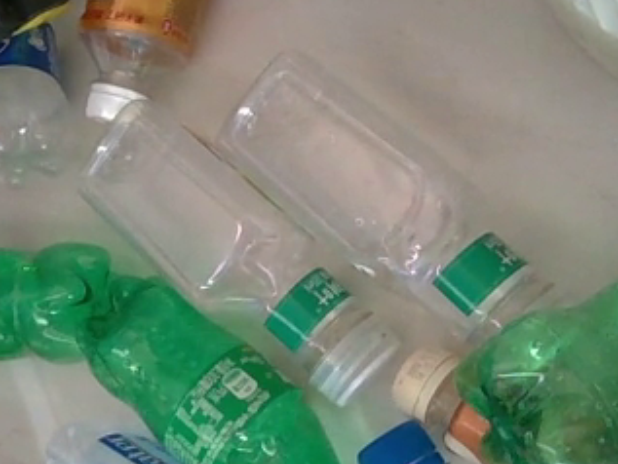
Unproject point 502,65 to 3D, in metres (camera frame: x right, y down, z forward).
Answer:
(0.083, -0.073, 0.353)

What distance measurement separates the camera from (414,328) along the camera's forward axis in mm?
344

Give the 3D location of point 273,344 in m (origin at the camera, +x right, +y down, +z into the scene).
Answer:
(-0.016, 0.050, 0.339)

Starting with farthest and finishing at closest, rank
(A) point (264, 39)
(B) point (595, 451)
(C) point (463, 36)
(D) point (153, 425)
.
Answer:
(A) point (264, 39) → (C) point (463, 36) → (D) point (153, 425) → (B) point (595, 451)

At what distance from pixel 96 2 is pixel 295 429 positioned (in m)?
0.224

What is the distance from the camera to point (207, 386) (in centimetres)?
31.8

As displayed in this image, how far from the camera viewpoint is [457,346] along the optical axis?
0.332 meters

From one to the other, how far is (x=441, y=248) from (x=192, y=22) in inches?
7.03

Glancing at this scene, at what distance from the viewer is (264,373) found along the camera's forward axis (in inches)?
12.86

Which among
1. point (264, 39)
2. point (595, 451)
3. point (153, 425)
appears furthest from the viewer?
point (264, 39)

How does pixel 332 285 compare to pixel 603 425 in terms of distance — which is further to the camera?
pixel 332 285

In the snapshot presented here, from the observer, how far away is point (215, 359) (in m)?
0.326

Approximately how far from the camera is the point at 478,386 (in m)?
0.255

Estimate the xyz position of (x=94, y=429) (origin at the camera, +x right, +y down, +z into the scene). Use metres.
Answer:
(-0.102, 0.095, 0.353)

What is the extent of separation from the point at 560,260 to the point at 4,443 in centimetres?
31.2

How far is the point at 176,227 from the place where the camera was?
0.337 meters

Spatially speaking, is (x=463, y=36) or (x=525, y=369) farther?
(x=463, y=36)

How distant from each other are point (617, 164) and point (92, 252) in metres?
0.239

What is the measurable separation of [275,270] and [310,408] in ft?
0.203

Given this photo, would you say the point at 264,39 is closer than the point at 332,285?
No

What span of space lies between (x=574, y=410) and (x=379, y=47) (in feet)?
0.671

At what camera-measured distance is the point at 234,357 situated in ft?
1.078

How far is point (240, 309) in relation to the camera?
335 mm
